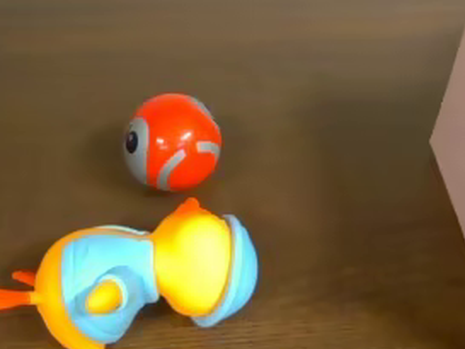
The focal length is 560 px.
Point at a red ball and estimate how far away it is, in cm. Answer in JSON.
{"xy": [174, 133], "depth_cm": 31.1}
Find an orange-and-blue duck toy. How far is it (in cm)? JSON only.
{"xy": [113, 266], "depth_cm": 23.7}
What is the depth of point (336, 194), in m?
0.34
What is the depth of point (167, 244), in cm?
25.1
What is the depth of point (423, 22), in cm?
52.9
